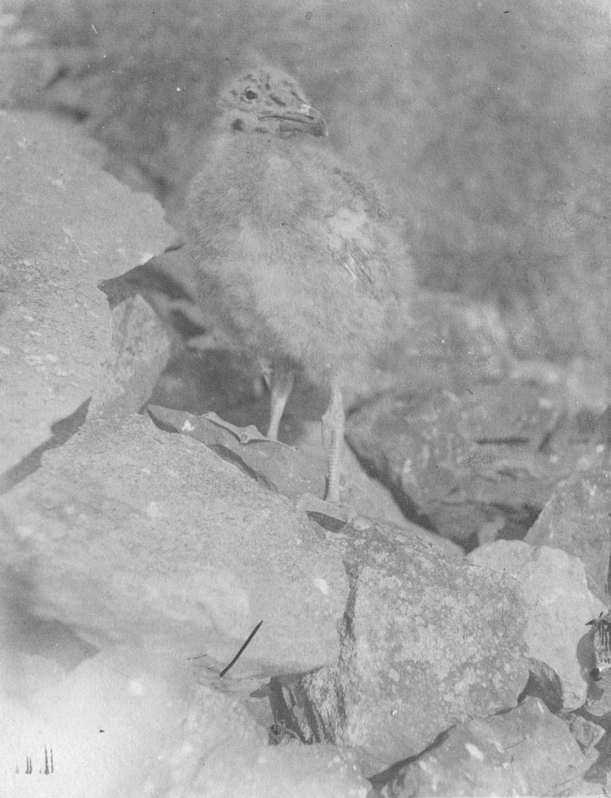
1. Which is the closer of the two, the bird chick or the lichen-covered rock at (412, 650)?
the lichen-covered rock
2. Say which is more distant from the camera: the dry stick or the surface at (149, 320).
the surface at (149, 320)
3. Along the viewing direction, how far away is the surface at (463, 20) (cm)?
around 61.8 centimeters
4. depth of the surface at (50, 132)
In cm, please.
around 58.2 centimeters
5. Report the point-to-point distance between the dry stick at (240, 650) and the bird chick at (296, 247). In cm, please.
around 21.8 centimeters
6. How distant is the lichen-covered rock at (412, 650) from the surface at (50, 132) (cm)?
around 31.0 centimeters
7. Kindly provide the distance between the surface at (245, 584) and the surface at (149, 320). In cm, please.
around 15.7 centimeters
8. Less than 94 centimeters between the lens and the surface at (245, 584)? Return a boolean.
true
